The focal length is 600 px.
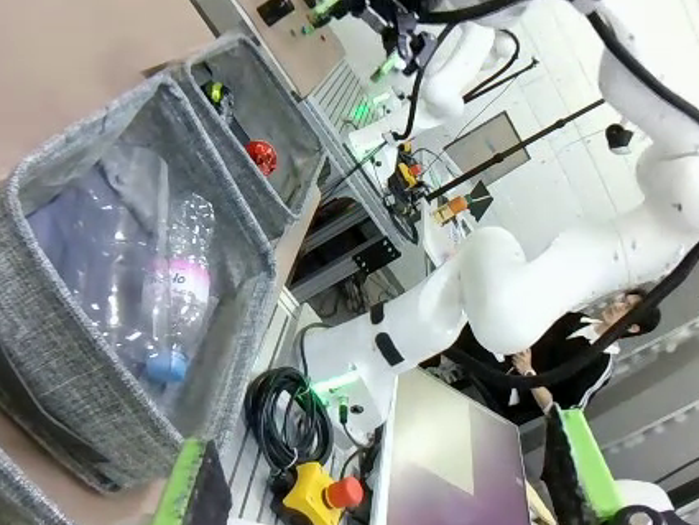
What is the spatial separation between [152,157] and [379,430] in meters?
0.685

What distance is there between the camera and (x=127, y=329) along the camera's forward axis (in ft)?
1.511

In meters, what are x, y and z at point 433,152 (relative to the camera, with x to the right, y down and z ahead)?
(0.415, -0.549, 2.913)

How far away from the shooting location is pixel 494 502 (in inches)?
41.47

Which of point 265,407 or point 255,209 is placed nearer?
point 255,209

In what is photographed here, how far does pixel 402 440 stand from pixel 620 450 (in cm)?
282.8

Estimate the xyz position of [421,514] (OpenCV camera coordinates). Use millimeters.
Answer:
(118, 410, 911)

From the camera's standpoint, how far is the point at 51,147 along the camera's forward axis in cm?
30.9

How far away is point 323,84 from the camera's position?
7.089 ft

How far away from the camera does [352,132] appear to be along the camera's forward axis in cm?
202.9

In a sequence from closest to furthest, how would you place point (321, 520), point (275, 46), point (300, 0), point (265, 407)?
1. point (321, 520)
2. point (265, 407)
3. point (275, 46)
4. point (300, 0)

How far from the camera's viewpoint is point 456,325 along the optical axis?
887 mm

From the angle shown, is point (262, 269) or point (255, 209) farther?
point (255, 209)

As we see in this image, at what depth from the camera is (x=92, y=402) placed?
31.0 centimetres

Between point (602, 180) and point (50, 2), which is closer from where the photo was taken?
point (50, 2)

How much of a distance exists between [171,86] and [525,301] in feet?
1.739

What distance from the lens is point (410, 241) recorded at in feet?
6.997

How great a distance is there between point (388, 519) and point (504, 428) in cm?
52.3

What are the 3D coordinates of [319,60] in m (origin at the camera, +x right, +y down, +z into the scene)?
(-0.119, -0.806, 2.286)

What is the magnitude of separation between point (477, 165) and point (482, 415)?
163.2 cm

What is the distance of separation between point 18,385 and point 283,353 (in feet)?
2.096

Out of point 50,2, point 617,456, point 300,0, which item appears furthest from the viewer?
point 617,456

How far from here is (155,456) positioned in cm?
33.6
